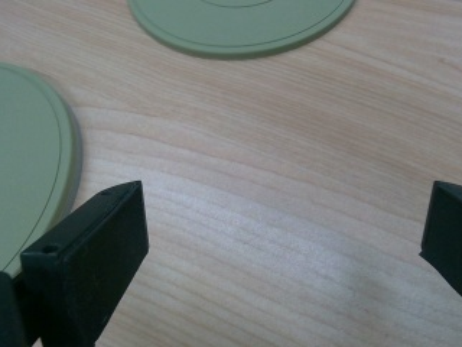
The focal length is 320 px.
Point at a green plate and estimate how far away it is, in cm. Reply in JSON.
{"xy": [231, 29], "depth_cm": 18.8}
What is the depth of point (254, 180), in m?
0.15
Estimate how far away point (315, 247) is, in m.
0.14
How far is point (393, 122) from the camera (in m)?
0.16
